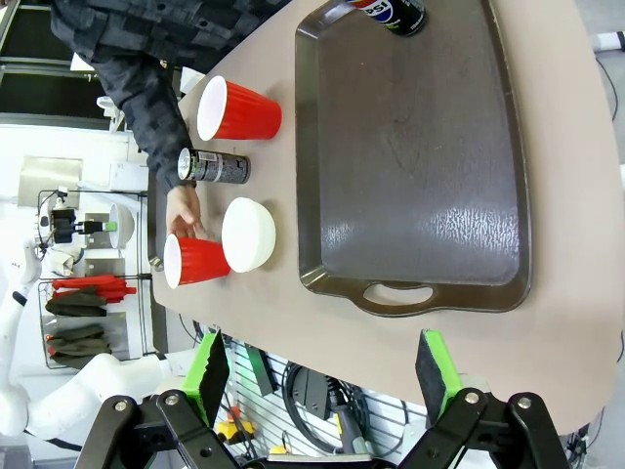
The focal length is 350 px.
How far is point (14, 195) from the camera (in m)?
2.900
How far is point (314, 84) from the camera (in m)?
0.457
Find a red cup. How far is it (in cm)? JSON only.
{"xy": [232, 112], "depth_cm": 46.0}
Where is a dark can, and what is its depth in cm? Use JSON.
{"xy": [402, 17], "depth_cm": 30.5}
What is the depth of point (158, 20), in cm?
54.8
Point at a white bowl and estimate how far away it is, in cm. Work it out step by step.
Pixel: (248, 230)
Edge pixels: (248, 198), (248, 271)
Span in pixels = 271 - 198 = 73 px
Physical span ≈ 10.5 cm
Depth = focal length * physical span / span in pixels = 350 * 10.5 / 73 = 50.3 cm
